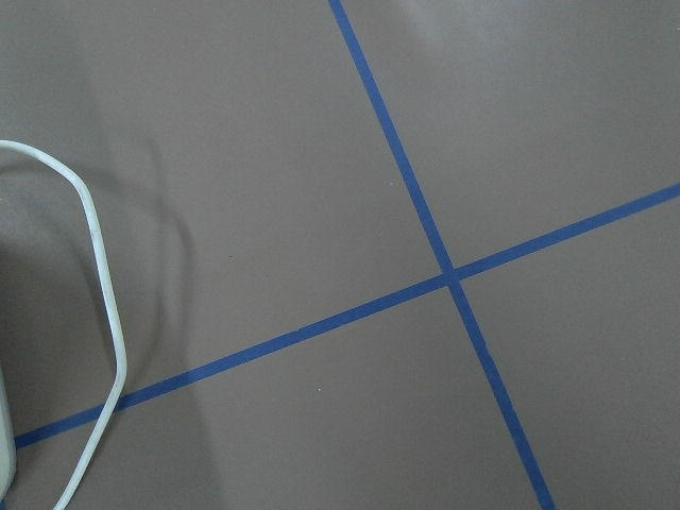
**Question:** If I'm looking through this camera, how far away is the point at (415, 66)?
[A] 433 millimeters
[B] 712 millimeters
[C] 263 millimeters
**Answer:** A

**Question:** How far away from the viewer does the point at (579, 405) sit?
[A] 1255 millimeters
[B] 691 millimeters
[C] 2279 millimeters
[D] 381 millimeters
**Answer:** D

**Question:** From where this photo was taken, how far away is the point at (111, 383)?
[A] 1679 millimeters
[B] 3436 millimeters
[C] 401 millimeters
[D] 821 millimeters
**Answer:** C

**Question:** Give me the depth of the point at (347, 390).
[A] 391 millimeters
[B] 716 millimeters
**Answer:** A

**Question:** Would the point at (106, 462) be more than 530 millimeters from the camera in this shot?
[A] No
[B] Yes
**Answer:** A

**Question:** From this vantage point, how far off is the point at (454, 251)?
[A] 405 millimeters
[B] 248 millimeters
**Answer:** A

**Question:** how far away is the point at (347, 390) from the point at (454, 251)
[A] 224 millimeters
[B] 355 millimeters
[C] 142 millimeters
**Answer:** C

